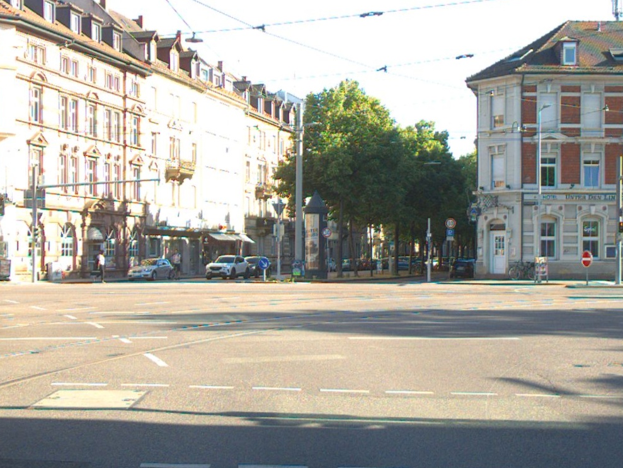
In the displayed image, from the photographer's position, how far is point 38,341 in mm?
15624

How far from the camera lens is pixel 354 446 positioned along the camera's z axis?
309 inches

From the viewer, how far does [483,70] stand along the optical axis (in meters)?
60.3

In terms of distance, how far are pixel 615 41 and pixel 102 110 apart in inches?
1335

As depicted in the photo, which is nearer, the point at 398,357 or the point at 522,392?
the point at 522,392

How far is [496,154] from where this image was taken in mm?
59329

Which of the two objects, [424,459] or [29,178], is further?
[29,178]

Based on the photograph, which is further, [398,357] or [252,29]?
[252,29]

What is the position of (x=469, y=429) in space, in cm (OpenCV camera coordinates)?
(134, 158, 860)

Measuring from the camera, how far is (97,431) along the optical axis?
26.5 feet

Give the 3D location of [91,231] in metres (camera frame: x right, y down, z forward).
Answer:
(-14.71, -0.19, 68.03)

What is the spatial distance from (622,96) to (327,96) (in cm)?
1973

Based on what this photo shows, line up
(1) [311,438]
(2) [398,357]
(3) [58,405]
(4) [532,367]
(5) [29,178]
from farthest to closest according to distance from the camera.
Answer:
1. (5) [29,178]
2. (2) [398,357]
3. (4) [532,367]
4. (3) [58,405]
5. (1) [311,438]

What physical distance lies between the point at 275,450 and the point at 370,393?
10.5 ft

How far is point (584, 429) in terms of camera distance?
8817 mm

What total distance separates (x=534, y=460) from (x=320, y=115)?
63193 mm

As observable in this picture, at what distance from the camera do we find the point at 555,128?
5798 centimetres

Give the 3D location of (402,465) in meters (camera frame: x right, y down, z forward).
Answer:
(0.64, 1.56, 7.21)

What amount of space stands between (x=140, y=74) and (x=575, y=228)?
1362 inches

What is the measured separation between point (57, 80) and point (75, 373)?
180 ft

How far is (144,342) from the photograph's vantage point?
1531cm

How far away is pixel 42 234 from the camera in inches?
2460

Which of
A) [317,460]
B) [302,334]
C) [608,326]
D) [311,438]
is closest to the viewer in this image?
[317,460]
